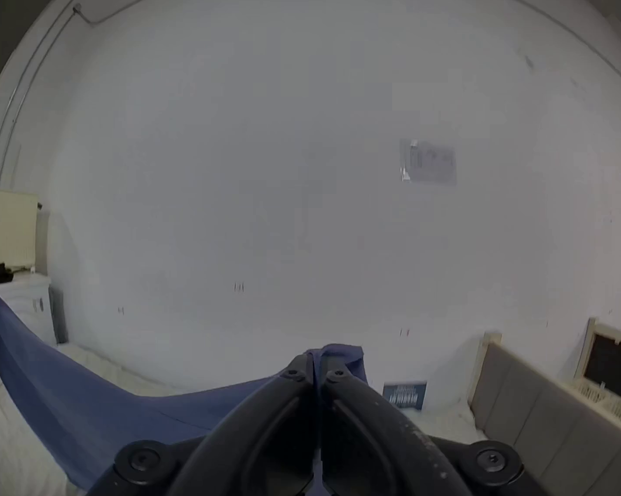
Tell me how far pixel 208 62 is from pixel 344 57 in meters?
0.64

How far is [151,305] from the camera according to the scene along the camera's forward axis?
3.011ft

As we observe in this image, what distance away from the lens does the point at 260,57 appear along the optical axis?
883mm

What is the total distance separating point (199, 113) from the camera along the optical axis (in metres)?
0.91

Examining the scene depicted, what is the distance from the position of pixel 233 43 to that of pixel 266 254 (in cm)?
104.7

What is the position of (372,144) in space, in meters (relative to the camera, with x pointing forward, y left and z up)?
(0.835, -0.223, 0.381)

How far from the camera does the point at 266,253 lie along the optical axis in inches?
34.13

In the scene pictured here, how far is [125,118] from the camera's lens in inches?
37.66

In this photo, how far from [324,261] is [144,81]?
1.37 metres

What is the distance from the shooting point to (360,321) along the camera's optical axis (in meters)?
0.83

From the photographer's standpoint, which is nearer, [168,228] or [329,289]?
[329,289]

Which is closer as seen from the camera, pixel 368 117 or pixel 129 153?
pixel 368 117

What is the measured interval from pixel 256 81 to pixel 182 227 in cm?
68.1

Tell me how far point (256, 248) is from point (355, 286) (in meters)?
0.37

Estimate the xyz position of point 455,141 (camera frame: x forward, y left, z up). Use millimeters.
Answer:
(803, -562, 424)

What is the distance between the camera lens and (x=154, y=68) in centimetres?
94.7

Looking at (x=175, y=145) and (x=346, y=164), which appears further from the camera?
(x=175, y=145)

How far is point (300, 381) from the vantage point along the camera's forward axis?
84 millimetres

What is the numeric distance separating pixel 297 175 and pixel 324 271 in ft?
1.15

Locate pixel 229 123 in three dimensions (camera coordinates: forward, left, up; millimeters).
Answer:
(890, 332, 502)

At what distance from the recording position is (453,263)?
31.51 inches
